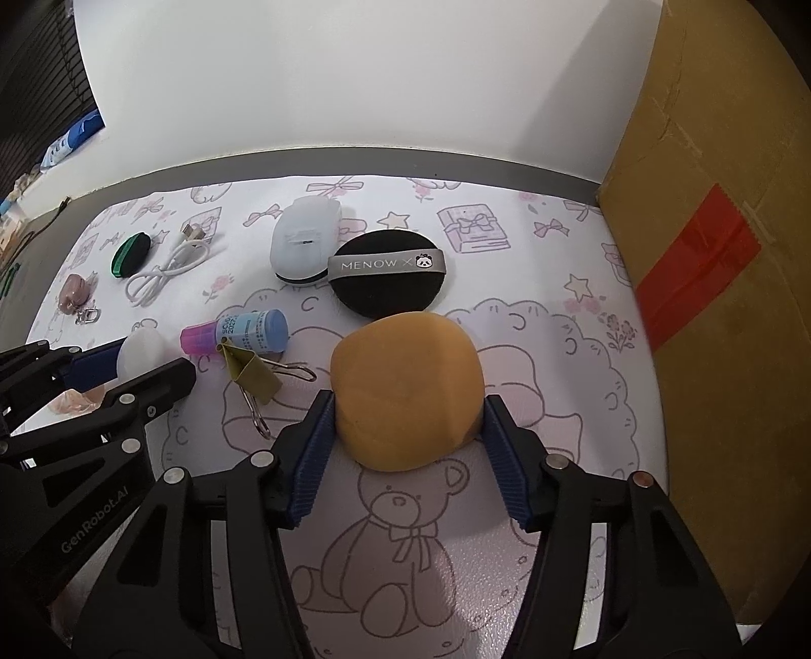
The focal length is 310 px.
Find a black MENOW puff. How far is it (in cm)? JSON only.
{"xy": [388, 279], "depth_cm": 14.4}
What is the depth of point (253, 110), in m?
0.202
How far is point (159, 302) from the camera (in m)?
0.152
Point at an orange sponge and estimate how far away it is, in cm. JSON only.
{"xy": [408, 388], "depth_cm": 11.0}
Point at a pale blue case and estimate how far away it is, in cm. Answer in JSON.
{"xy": [304, 241], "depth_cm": 15.9}
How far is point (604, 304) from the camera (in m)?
0.155
